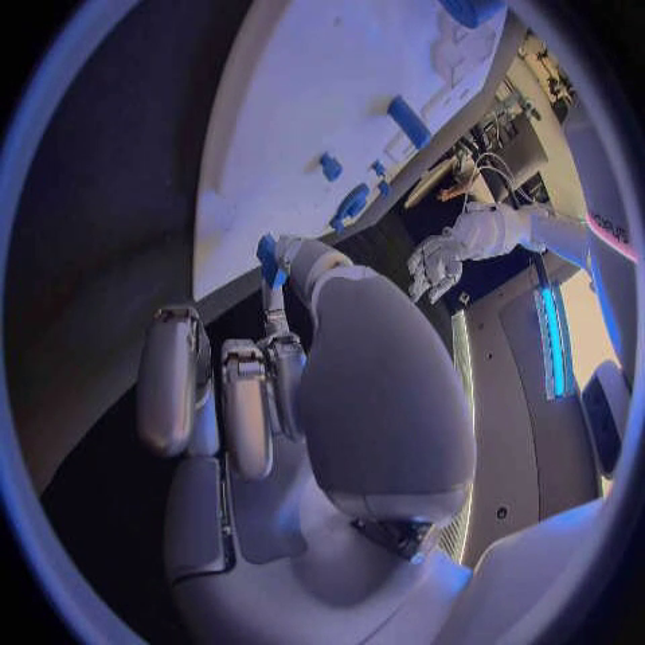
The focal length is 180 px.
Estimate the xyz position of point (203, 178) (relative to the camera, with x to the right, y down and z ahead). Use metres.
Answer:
(-0.061, -0.062, 0.075)

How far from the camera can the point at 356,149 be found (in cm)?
14.0

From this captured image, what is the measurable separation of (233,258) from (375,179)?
0.255 m

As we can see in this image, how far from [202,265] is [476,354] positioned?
249.4 centimetres

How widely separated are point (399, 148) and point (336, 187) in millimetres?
111

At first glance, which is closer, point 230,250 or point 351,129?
point 351,129

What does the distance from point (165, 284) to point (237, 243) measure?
67 millimetres

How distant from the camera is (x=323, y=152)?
111 mm

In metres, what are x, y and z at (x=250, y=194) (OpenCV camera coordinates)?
(-0.043, -0.066, 0.103)

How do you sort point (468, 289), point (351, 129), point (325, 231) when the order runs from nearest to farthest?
1. point (351, 129)
2. point (325, 231)
3. point (468, 289)

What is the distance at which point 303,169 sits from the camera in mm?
117

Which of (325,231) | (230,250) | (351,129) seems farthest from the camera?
(325,231)

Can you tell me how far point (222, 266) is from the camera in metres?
0.159

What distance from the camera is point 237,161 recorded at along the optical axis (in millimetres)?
71

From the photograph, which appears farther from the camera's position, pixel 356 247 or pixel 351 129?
pixel 356 247

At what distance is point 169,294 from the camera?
0.423ft

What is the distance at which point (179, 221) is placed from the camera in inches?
3.43

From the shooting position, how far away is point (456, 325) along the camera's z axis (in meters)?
2.217

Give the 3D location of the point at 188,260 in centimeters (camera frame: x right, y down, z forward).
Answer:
(-10.1, -3.9, 12.0)

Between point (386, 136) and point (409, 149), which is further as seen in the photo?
point (409, 149)

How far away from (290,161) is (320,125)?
0.088 ft

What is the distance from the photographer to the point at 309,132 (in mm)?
84
